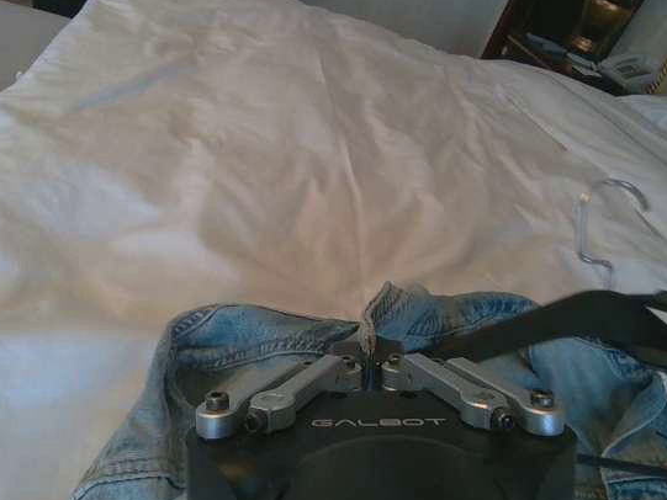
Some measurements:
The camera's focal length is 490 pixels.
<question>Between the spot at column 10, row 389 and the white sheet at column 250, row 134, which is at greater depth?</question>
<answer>the white sheet at column 250, row 134</answer>
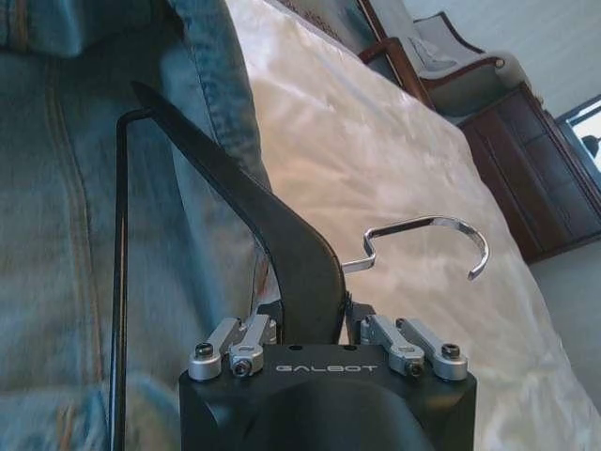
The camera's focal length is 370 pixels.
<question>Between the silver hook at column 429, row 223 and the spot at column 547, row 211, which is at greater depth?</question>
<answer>the spot at column 547, row 211</answer>
